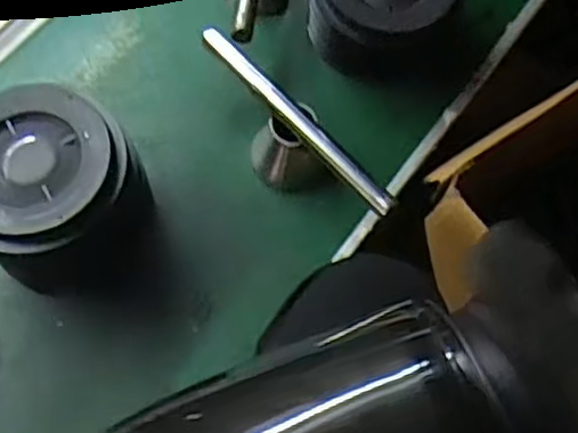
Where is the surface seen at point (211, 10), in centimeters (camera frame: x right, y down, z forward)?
(-6.7, -17.8, 67.6)

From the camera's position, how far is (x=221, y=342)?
0.58m

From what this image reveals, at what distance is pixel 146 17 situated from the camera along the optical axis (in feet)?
2.21

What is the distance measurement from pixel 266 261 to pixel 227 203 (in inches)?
2.31

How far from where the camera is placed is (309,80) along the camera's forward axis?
2.186ft

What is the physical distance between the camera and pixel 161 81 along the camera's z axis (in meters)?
0.67

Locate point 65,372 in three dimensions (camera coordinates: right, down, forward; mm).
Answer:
(-161, 112, 565)

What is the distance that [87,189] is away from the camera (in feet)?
1.67

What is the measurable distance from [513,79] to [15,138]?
88.0 cm

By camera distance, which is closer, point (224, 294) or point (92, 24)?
point (224, 294)

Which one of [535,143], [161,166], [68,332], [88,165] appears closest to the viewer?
[88,165]

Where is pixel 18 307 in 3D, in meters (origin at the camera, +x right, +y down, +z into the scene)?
(-0.199, 0.067, 0.579)

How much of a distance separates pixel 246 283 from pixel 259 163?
99 mm

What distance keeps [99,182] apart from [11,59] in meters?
0.21

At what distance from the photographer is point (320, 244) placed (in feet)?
2.02

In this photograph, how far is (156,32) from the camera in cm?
67.2

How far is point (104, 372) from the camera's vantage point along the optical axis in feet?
1.86

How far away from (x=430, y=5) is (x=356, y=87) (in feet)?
0.30

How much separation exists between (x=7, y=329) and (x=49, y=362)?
0.132 ft

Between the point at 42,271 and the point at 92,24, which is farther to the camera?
the point at 92,24

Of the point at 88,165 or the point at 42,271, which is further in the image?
the point at 42,271

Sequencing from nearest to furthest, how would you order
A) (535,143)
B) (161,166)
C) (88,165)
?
(88,165) < (161,166) < (535,143)

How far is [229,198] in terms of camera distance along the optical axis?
0.63m
